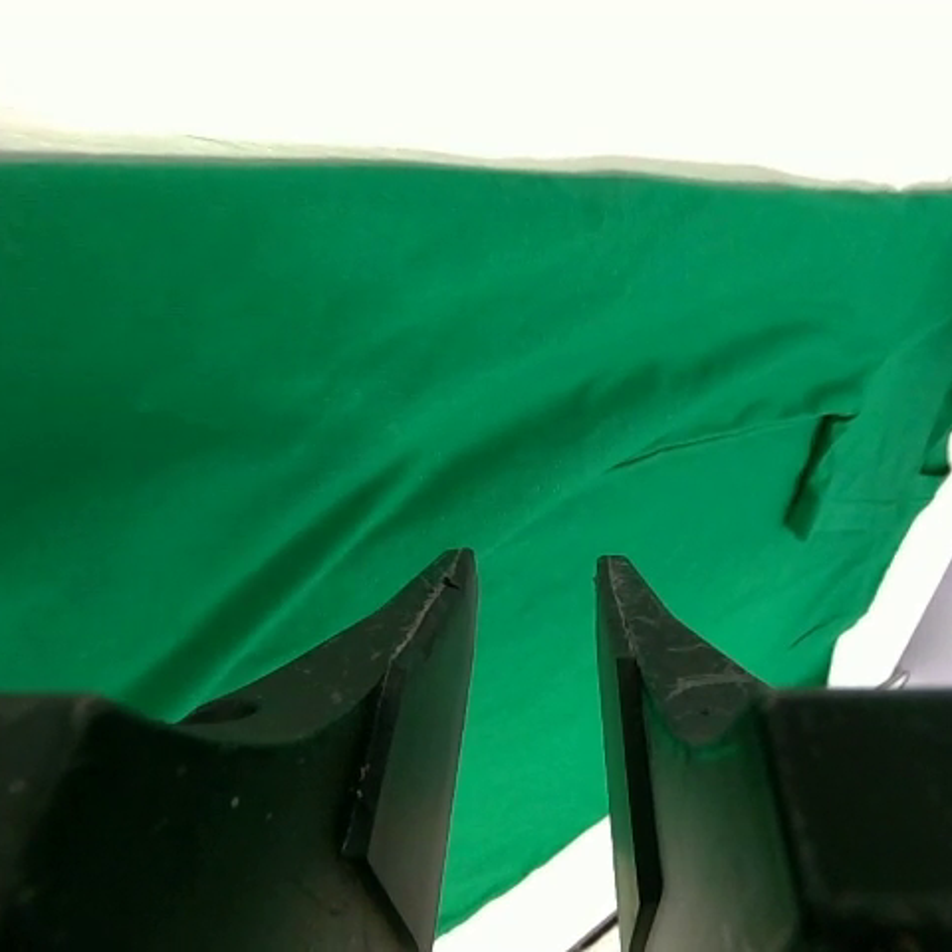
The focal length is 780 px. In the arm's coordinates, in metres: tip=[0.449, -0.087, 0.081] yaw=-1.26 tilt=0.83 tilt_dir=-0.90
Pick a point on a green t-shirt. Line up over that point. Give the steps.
Green t-shirt: at (244, 387)
Going straight down, the gripper lands at: (365, 454)
Error right in the picture ≈ -0.023 m
Error up in the picture ≈ 0.027 m
Picture right, in the arm's axes = (cos(yaw), sin(yaw)) = (cos(-1.26), sin(-1.26)) = (0.306, -0.952)
Picture up, in the arm's axes = (-sin(yaw), cos(yaw)) = (0.952, 0.306)
Move = error right × picture right + error up × picture up = -0.023 × (0.306, -0.952) + 0.027 × (0.952, 0.306) = (0.019, 0.030) m
New position = tip + move = (0.449, -0.087) + (0.019, 0.030) = (0.468, -0.057) m
Length of the move = √(0.019² + 0.030²) = 0.036 m
Lined up before moving (within 0.02 m)? 0.036 ≥ 0.02, so no
